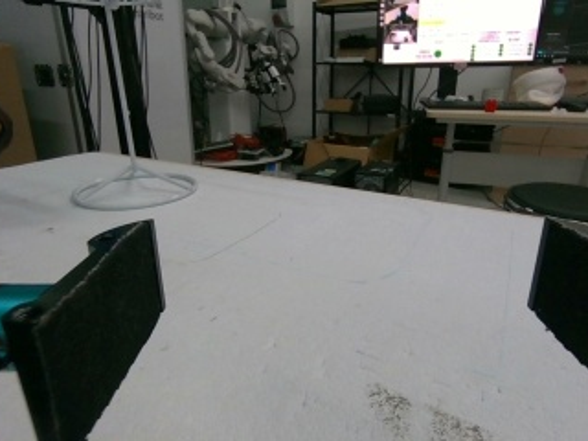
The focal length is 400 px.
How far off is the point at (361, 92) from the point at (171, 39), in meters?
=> 1.81 m
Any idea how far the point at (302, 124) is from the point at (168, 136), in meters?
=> 1.51 m
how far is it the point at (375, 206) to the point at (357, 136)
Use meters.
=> 2.54 m
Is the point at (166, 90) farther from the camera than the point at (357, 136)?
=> no
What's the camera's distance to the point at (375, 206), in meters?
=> 0.41 m
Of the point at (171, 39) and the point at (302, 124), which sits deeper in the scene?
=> the point at (302, 124)
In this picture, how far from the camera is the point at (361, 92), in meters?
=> 3.33 m
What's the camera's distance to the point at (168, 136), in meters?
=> 2.04 m
